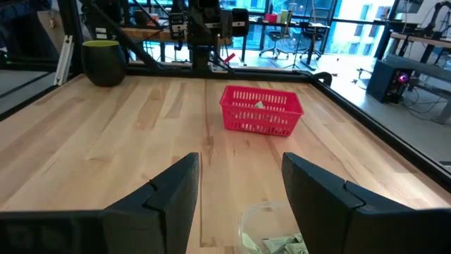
The TCP must translate sideways to align with the basket located at (271, 120), by 7.4 cm to the right.
The forward offset of the basket located at (271, 120) from the gripper's fingertips along the gripper's pointing direction is 29.4 cm.
